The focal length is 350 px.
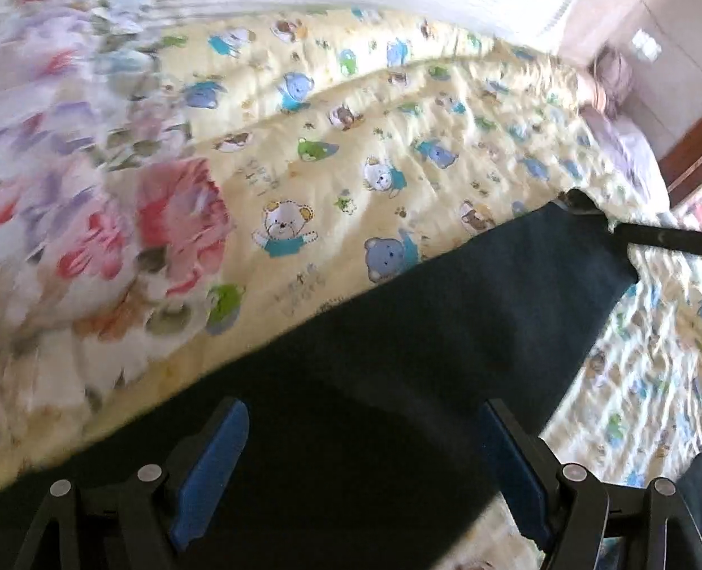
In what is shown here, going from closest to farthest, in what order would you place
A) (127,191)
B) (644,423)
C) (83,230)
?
(83,230)
(127,191)
(644,423)

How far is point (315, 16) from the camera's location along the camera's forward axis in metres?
0.243

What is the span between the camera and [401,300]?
174 millimetres

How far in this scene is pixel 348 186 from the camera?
0.206m

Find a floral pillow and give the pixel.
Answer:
[30, 199]

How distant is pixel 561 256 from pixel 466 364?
12.9cm

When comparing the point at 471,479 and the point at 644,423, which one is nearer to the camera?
the point at 471,479

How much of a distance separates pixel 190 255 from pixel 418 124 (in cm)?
20.3

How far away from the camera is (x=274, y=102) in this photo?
231 mm

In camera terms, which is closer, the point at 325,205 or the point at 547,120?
the point at 325,205

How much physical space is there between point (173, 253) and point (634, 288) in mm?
374

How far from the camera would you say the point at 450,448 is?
14.7 centimetres

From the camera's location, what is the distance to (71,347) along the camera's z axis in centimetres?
13.2

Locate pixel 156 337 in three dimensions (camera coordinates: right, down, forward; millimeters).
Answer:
(-97, 25, 152)

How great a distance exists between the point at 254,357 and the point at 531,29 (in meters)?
0.611

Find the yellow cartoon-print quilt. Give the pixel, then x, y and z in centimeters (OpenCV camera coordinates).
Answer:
(425, 114), at (6.3, -14.8, 27.2)

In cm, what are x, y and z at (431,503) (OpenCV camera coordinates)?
(3.7, 10.1, 13.5)

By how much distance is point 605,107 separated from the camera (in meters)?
0.937

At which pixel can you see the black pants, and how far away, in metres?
(369, 369), 0.156 metres

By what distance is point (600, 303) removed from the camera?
8.62 inches
